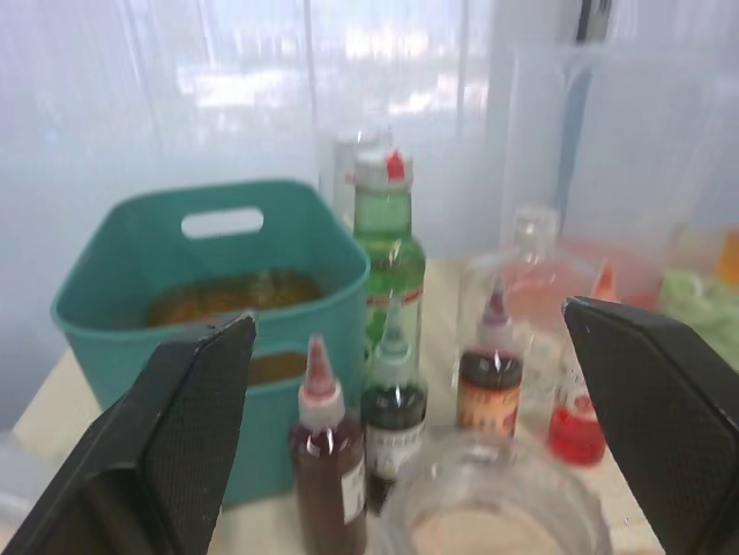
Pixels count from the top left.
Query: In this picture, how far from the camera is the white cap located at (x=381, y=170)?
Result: 0.296 m
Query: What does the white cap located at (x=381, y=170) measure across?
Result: 0.026 m
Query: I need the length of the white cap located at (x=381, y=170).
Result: 0.038 m
